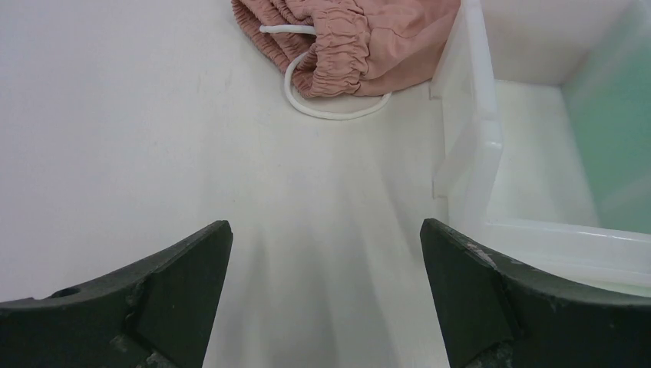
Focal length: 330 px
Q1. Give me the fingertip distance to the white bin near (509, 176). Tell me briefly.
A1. Roughly 0.154 m.

